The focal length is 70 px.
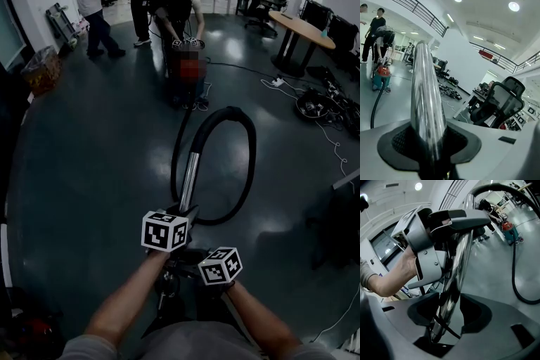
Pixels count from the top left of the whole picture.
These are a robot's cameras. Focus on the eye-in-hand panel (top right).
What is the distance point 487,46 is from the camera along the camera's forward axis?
7.46 metres

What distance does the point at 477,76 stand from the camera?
4474mm

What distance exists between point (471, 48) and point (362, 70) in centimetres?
551.3

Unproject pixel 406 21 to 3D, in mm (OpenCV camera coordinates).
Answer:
(-2126, -3882, 2351)

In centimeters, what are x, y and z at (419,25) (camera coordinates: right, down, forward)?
(-150.1, -378.9, 292.8)

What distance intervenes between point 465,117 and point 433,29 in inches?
213.91

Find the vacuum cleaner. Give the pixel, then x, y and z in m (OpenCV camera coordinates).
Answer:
(381, 75), at (-1.103, -0.225, 0.792)

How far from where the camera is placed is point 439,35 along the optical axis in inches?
181.01

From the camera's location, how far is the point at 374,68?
2.803 feet

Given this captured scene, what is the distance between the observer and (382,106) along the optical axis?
2.471 feet

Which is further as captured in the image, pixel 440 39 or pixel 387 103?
pixel 440 39

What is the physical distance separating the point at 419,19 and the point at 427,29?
2.674 ft

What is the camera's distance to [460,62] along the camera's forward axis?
15.266ft

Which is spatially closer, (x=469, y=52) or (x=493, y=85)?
(x=493, y=85)

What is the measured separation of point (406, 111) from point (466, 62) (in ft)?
14.80

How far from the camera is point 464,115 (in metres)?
2.10

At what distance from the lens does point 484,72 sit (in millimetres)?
4341

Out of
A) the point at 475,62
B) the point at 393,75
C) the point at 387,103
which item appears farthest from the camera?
the point at 475,62
